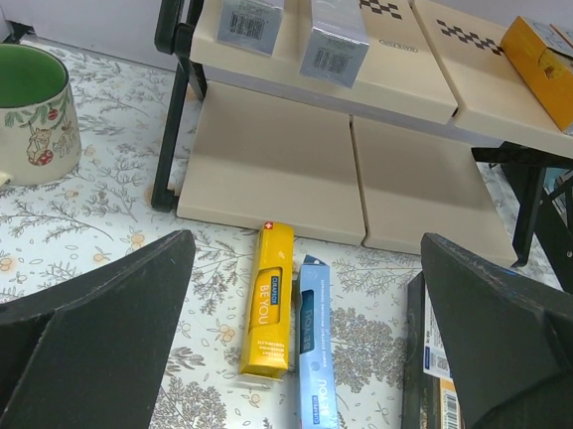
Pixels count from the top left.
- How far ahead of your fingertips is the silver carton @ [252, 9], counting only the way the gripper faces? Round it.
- About 19 centimetres.
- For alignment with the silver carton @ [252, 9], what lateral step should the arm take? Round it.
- Left 4 centimetres.
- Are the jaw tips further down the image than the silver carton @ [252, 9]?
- Yes.
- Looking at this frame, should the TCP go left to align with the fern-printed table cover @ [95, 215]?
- Yes.
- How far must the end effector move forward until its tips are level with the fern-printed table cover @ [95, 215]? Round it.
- About 17 centimetres.
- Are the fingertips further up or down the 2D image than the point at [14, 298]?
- Up.
